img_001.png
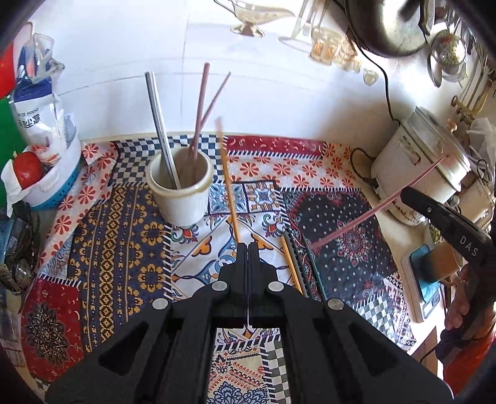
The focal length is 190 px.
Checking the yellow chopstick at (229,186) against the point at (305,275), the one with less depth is the point at (305,275).
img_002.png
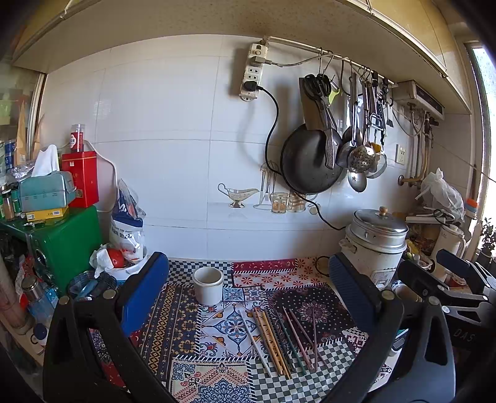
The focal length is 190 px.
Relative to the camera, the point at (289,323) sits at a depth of 45 centimetres.
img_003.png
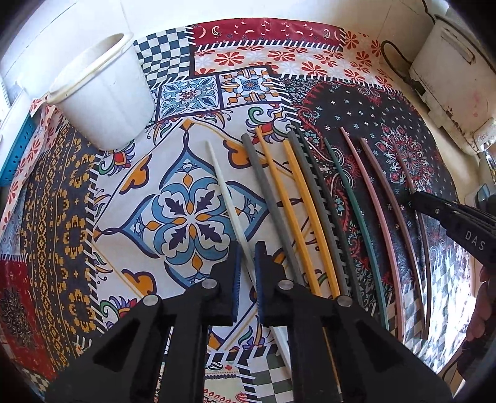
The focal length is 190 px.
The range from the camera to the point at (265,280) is 8 centimetres.
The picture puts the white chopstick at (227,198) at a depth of 14 centimetres.
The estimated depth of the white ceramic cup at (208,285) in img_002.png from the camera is 47 centimetres.
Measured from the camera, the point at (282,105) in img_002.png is 56 centimetres away.
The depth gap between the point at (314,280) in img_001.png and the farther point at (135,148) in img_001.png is 7 centimetres.
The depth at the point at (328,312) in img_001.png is 6 centimetres.
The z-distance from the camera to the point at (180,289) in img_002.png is 55 centimetres.
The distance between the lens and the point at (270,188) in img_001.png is 37 centimetres.
